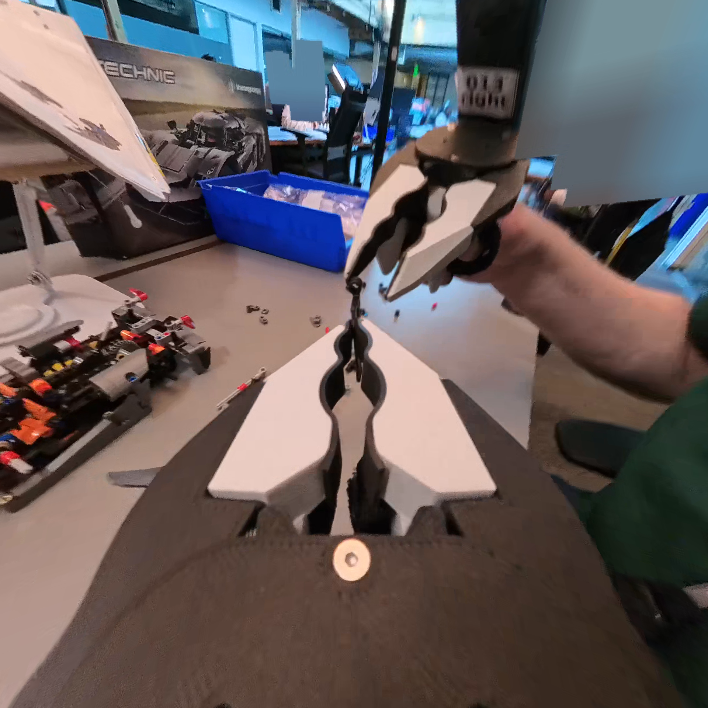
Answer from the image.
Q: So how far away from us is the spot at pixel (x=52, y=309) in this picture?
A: 35.1 centimeters
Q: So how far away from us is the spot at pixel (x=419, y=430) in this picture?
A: 7.7 centimeters
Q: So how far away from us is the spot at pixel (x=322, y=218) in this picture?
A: 47.3 centimeters
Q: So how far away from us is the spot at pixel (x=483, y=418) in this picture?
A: 8.1 centimeters
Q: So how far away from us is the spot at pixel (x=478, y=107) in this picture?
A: 20.6 centimeters
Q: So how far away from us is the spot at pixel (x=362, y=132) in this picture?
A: 302.2 centimeters
